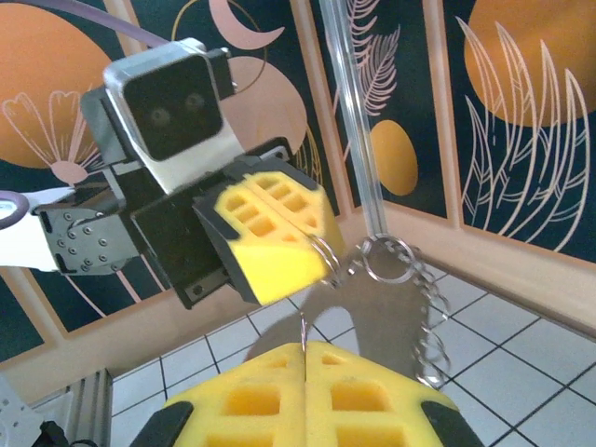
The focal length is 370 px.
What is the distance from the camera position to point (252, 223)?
15.6 centimetres

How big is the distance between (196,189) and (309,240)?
77 millimetres

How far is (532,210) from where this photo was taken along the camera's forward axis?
1.882 ft

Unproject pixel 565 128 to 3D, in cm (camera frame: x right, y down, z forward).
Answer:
(35.7, -13.1, 48.4)

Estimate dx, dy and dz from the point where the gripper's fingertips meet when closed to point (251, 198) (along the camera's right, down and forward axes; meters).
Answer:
(-0.023, -0.047, 0.076)

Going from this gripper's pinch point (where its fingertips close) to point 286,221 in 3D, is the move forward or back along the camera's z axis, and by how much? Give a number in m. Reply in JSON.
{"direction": "forward", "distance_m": 0.061}

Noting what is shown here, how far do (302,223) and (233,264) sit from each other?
38mm

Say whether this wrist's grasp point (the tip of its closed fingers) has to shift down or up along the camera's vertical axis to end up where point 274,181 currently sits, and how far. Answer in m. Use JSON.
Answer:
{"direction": "up", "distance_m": 0.057}

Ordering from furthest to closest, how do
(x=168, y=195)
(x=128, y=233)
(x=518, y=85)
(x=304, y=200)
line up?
(x=518, y=85) → (x=128, y=233) → (x=168, y=195) → (x=304, y=200)

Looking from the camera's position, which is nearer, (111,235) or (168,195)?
(168,195)

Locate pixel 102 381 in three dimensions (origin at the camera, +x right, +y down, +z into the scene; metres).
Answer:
(-0.399, 0.315, 0.747)

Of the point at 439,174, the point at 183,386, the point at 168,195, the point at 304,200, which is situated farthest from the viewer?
the point at 439,174

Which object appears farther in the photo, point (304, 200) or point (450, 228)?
point (450, 228)

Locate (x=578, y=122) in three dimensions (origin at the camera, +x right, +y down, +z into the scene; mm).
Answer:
(360, -134, 467)

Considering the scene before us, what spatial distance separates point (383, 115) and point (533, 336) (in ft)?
1.692

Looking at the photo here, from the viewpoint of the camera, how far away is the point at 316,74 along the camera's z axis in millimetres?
826

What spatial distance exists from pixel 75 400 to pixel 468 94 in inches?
35.89

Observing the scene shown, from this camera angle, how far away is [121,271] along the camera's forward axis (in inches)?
29.76

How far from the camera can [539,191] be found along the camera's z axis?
0.550 m

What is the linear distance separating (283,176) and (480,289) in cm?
65.5

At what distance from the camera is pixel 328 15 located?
31.03 inches

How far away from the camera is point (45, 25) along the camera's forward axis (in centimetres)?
60.5

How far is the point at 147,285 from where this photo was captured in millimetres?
786

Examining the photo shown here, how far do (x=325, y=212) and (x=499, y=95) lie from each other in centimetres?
52.6

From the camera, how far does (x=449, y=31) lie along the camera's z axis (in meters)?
0.582

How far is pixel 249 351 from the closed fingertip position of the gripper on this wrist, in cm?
66.6

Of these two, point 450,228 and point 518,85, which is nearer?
point 518,85
